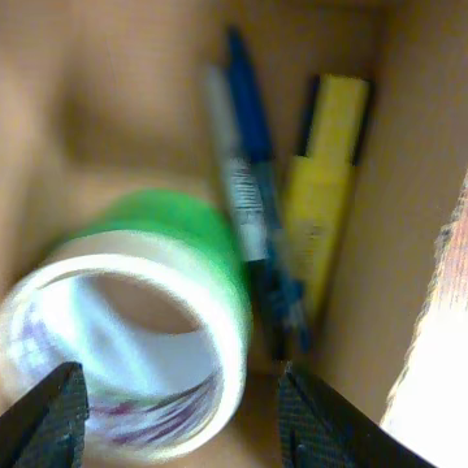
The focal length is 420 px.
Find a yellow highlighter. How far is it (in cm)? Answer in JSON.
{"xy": [320, 182], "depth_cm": 17.9}
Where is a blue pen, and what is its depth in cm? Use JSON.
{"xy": [256, 142], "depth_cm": 18.1}
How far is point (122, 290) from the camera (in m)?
0.227
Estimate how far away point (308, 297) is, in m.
0.195
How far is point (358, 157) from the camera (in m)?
0.175
